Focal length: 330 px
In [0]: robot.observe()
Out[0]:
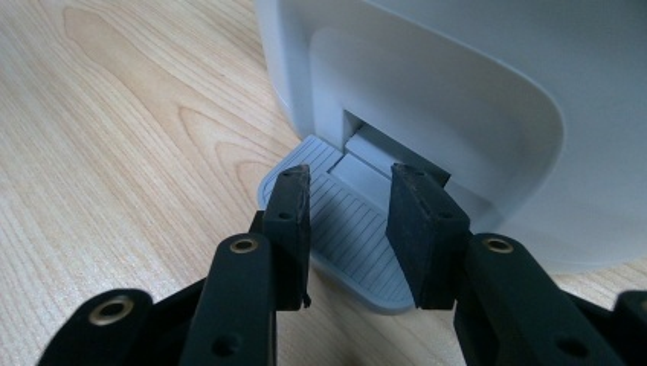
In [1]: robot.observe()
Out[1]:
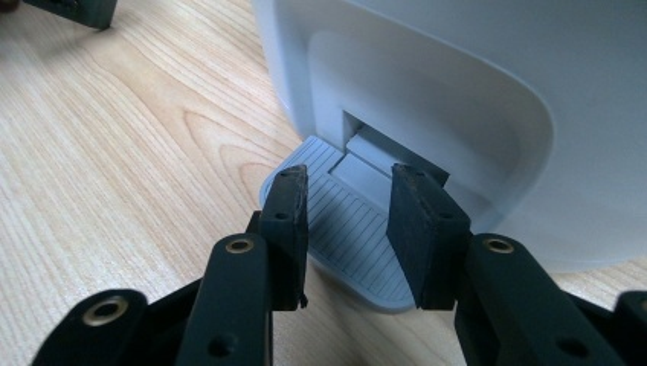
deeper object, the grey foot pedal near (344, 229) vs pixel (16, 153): Pixel (16, 153)
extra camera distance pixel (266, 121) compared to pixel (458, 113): 7.8 centimeters
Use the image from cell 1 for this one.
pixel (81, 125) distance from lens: 15.9 centimeters
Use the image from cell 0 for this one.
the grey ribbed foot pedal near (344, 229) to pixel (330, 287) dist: 2.5 centimeters
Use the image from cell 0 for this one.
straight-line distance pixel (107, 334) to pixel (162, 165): 10.1 centimeters
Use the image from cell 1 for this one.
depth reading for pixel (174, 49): 18.8 centimeters
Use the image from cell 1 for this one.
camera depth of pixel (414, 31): 6.6 centimeters
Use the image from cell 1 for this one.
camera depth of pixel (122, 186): 13.9 centimeters
